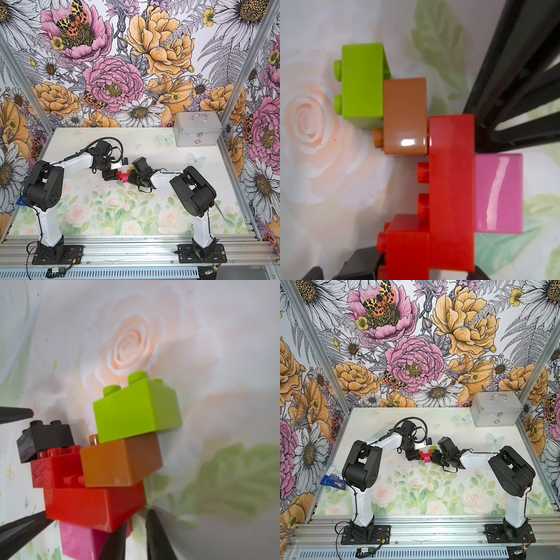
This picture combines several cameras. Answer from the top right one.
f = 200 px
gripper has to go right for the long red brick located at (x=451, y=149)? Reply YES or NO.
YES
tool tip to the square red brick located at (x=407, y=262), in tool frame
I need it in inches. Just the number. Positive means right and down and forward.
[0.2, -0.4, 0.0]
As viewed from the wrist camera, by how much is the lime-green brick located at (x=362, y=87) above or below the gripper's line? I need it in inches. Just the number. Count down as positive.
-3.1
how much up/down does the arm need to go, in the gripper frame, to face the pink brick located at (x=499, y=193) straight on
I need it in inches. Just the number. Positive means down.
-1.4
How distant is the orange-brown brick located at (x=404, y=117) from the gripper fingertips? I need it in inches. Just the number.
2.9
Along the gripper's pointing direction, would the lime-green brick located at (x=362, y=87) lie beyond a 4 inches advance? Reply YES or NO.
NO
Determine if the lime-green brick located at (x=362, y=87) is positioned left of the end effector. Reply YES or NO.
YES
